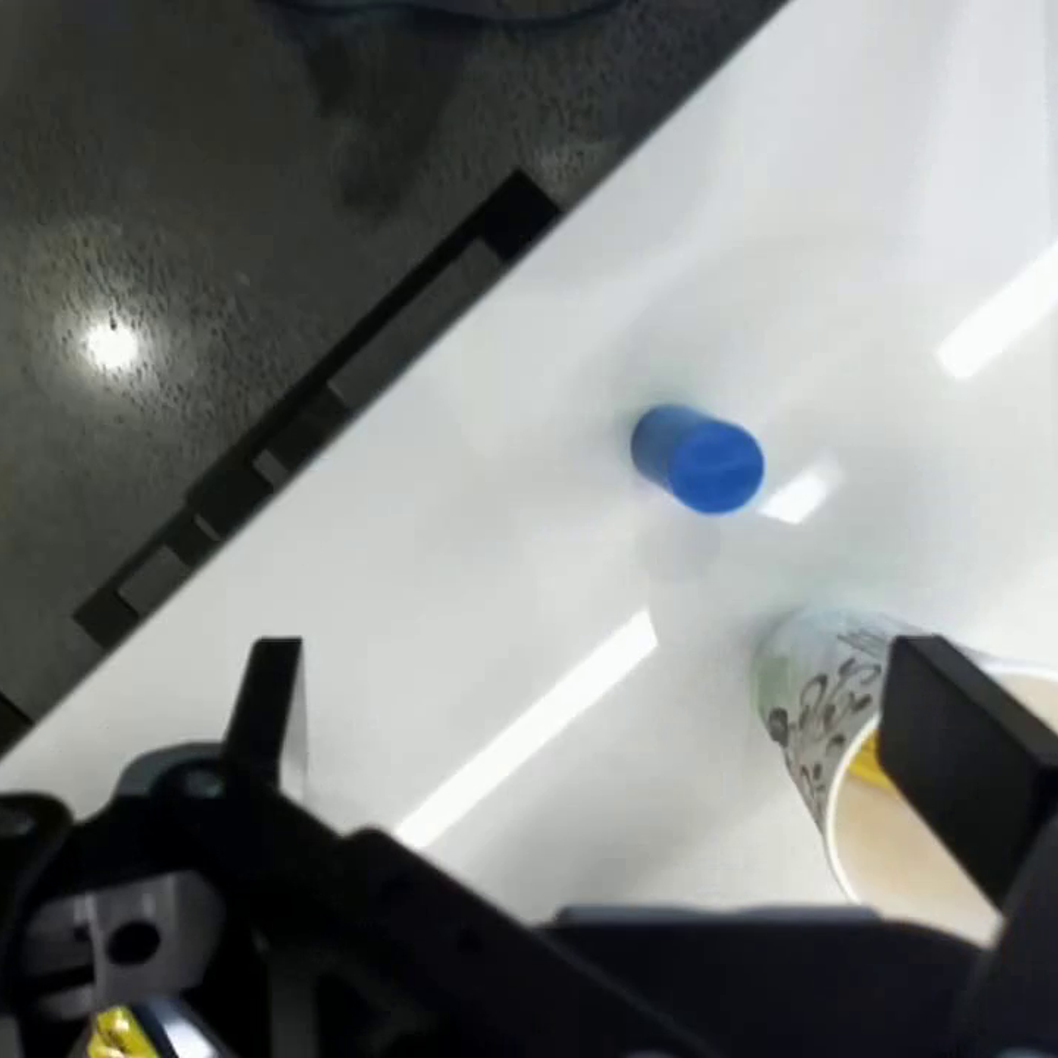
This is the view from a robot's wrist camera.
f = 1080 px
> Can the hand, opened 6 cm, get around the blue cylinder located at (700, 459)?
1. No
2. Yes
2
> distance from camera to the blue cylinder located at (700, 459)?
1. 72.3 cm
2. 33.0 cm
2
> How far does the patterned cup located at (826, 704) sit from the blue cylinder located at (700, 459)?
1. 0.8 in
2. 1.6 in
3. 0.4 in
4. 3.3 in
4
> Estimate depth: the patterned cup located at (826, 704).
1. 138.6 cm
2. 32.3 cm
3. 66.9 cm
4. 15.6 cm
2
